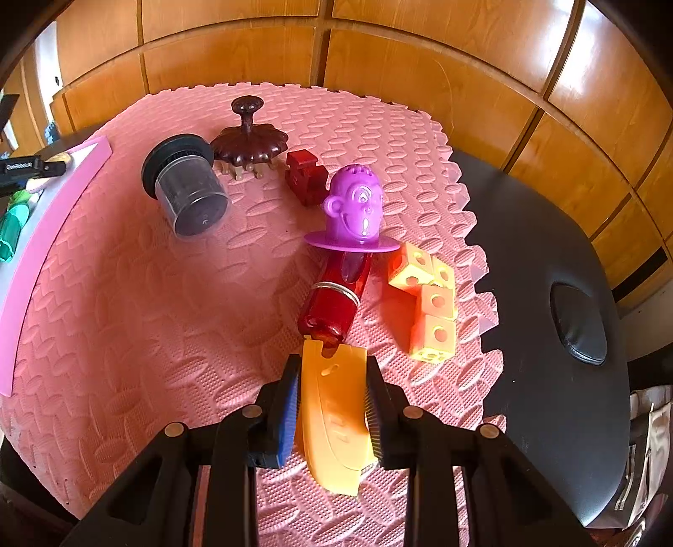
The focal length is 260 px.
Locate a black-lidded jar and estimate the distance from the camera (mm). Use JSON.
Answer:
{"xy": [185, 189], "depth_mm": 129}

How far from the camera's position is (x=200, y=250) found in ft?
0.515

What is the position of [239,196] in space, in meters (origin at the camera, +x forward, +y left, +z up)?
(0.186, 0.073, 0.077)

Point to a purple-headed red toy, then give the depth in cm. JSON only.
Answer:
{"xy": [349, 248], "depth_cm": 12.9}

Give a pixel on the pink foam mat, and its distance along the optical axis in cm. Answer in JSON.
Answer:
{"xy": [126, 320], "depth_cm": 12.5}

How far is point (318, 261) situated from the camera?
0.542 ft

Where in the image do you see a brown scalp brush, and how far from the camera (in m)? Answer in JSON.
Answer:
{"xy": [248, 143], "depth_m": 0.168}

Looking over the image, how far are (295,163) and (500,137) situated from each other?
429 millimetres

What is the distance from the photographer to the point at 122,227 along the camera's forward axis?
0.157 metres

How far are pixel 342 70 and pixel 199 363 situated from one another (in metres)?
0.457

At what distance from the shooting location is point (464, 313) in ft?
0.532

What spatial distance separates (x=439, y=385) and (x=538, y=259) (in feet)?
0.838

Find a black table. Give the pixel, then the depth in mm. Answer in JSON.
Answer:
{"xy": [547, 261], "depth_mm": 257}

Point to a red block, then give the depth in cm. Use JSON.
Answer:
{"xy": [307, 175], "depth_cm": 16.3}

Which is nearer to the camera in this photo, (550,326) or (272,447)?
(272,447)

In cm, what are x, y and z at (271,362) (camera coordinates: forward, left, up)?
(13.0, 3.1, -3.6)

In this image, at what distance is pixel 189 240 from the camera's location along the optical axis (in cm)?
16.0

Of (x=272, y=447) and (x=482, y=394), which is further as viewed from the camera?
(x=482, y=394)

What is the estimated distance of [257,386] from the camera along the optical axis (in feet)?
0.402

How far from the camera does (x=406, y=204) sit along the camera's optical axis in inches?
8.15

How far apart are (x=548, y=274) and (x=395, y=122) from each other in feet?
0.954

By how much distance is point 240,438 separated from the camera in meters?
0.064

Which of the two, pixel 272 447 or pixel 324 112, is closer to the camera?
pixel 272 447
